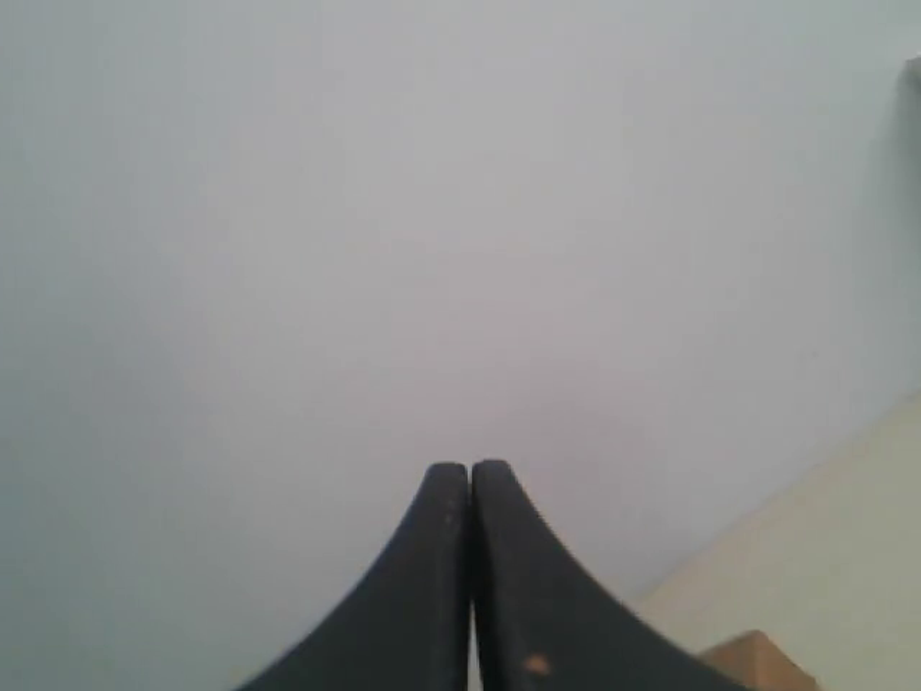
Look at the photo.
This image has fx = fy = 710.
TCP lateral offset to the box at (756, 660) (centimeters)	14.7 right
TCP vertical move in camera frame for the box at (756, 660)	down
the box at (756, 660) offset from the fingertips along pointing direction (centimeters)	16.8
